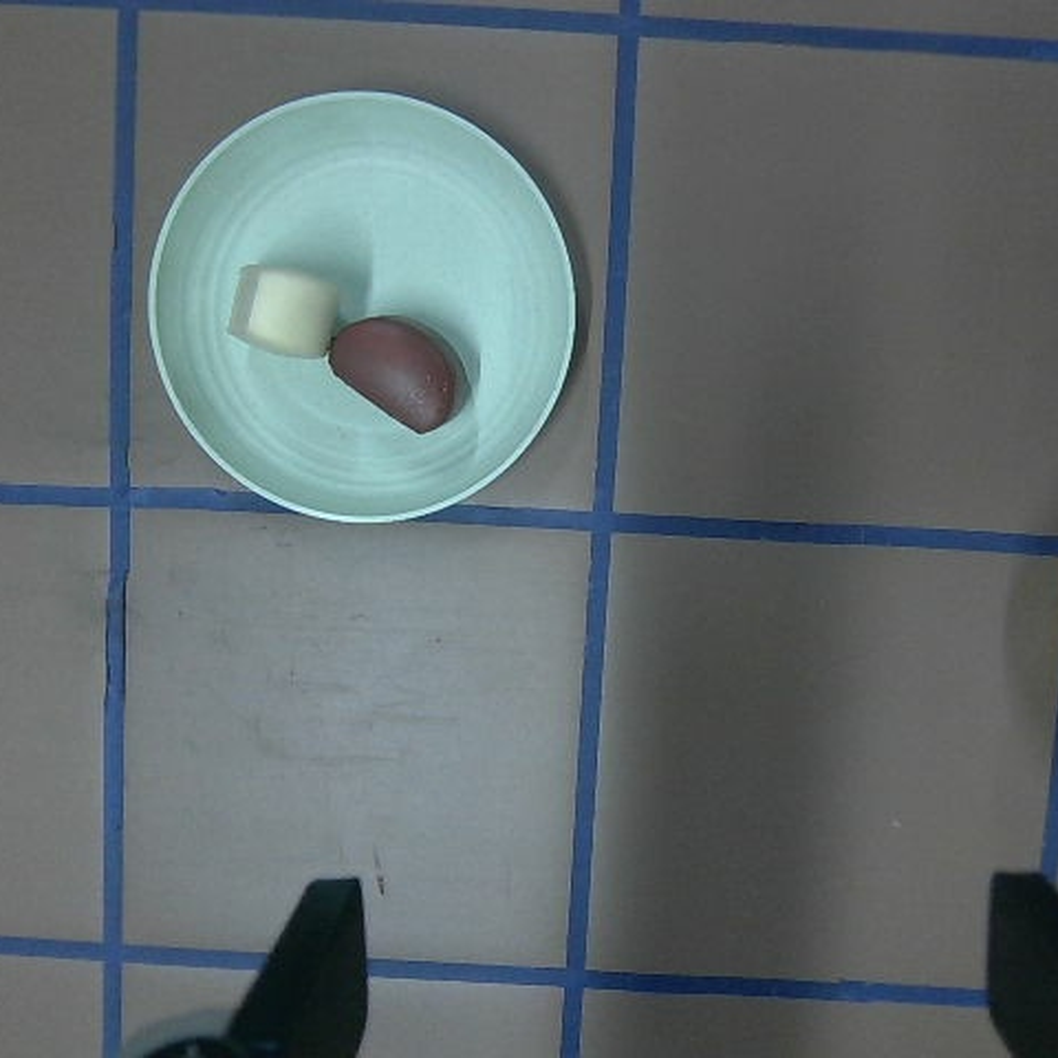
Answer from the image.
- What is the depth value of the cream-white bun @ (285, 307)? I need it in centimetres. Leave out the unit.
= 44.6
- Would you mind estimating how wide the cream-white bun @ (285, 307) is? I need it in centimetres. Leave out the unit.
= 4.4
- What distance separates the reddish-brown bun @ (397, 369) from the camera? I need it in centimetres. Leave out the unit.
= 46.4
